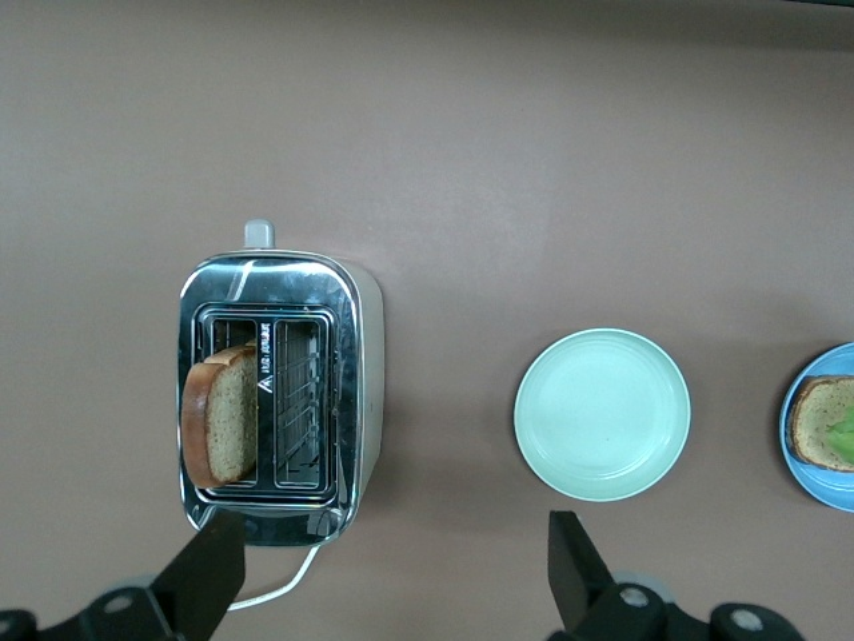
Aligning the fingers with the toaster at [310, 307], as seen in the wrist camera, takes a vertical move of 6 centimeters up.
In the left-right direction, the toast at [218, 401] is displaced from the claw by 15 centimeters left.
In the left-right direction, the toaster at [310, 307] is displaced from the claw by 9 centimeters left.
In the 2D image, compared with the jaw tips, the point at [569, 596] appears lower.
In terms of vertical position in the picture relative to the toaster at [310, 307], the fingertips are further down.
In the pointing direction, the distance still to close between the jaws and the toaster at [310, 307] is 25 centimeters.
